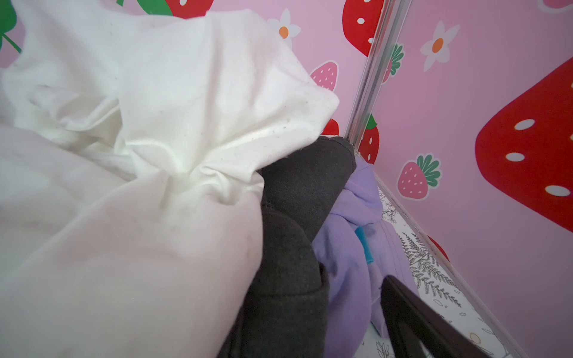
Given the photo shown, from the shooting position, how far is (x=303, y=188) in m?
0.18

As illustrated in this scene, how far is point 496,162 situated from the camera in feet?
0.79

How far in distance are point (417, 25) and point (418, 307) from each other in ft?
1.45

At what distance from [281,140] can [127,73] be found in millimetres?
91

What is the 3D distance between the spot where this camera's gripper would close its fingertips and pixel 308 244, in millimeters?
23

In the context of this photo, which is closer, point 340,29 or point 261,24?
point 261,24

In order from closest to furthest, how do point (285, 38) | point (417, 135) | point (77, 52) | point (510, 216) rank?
point (77, 52) → point (510, 216) → point (417, 135) → point (285, 38)

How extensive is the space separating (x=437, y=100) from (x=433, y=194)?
0.14 m

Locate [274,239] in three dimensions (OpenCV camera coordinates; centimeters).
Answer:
(-0.5, 3.0, 10.1)

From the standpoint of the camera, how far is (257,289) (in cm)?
8.6

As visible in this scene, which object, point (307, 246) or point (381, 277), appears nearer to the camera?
point (307, 246)

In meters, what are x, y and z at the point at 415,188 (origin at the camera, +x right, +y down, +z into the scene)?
(0.235, 0.023, 0.357)

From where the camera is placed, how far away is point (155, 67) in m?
0.11

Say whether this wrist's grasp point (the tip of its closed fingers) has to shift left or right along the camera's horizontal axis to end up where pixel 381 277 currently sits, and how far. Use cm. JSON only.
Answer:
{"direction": "right", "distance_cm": 9.7}

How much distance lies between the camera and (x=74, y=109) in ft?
0.36

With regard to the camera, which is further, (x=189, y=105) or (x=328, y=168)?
(x=328, y=168)

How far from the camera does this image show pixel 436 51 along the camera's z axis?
1.036 feet

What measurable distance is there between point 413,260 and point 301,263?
0.22 m

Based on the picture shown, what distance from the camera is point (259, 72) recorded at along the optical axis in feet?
0.40

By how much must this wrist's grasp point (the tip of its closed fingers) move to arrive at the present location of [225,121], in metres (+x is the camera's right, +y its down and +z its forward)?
(-0.032, -0.078, 0.018)

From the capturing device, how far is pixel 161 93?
0.351ft

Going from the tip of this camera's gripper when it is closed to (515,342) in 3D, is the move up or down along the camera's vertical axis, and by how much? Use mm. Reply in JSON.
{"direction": "down", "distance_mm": 122}

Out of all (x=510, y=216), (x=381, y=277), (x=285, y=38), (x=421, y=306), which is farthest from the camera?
(x=285, y=38)

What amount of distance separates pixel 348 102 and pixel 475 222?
32.8 cm

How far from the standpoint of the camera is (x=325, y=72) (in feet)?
1.43

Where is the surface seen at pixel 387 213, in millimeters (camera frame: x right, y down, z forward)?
(158, 54, 304)

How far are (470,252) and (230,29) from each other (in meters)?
0.37
